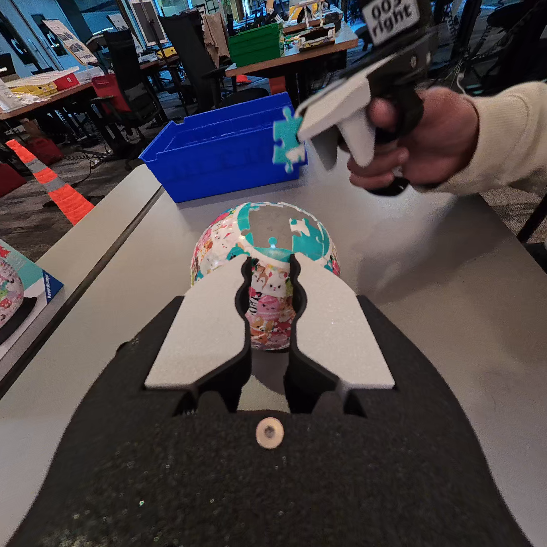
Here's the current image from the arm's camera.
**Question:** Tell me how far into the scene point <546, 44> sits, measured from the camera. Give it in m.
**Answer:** 1.857 metres

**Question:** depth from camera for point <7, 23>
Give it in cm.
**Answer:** 316.5 centimetres

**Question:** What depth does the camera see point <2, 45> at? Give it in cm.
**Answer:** 499.3 centimetres

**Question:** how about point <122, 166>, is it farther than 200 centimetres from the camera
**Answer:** Yes

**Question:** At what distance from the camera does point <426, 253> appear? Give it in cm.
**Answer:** 27.4 centimetres

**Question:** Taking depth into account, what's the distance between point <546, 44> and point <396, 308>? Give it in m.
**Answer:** 3.245 metres

